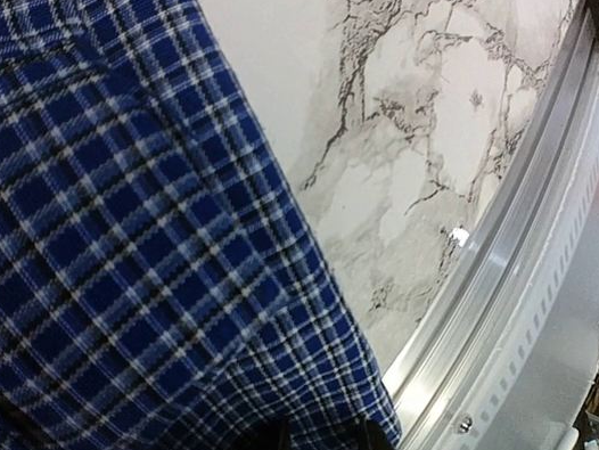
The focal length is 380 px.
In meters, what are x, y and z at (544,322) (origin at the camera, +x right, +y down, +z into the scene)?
(0.154, 0.061, 0.203)

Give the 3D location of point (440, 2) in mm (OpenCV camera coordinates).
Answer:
(43, -70, 101)

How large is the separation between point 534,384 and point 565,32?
0.23 metres

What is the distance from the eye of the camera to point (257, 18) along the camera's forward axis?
7.2 cm

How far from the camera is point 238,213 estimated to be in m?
0.07

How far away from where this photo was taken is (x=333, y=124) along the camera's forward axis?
8.7 cm

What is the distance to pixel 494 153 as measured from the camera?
5.09 inches

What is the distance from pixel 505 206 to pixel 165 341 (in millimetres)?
138

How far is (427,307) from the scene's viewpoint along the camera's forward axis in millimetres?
121

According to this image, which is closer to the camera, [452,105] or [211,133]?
[211,133]

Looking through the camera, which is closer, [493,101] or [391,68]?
[391,68]

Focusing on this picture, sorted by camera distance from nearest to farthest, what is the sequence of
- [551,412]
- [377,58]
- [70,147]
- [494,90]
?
[70,147] → [377,58] → [494,90] → [551,412]

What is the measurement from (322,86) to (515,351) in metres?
0.18

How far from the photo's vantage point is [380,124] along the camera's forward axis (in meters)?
0.10

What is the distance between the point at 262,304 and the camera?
0.06 metres

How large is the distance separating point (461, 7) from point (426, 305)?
10.2 centimetres

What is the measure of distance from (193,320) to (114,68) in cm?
4.2

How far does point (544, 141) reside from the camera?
0.515 ft

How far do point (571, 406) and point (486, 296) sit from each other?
0.38 meters

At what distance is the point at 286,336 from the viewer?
75 millimetres

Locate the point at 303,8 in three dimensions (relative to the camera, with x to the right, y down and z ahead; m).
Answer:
(0.000, -0.048, 0.077)

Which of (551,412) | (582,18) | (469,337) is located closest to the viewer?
(469,337)

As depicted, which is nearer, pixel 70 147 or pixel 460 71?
pixel 70 147
